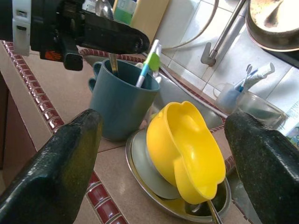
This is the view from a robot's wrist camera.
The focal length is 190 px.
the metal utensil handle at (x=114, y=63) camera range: 243 mm
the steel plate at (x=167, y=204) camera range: 202 mm
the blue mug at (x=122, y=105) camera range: 235 mm
